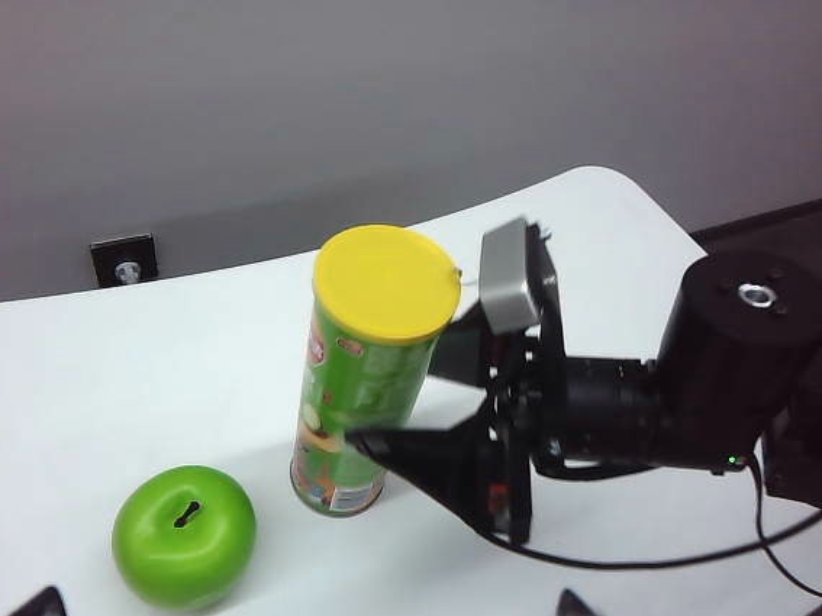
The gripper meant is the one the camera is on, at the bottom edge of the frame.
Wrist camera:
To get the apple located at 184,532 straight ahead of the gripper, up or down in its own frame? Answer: Down
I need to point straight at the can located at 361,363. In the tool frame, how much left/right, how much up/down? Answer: Right by 0.3 cm; down by 7.3 cm
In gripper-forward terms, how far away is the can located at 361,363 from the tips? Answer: Roughly 19.8 cm
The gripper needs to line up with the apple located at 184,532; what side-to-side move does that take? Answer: Left by 9.6 cm
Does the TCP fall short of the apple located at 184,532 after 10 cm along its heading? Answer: Yes
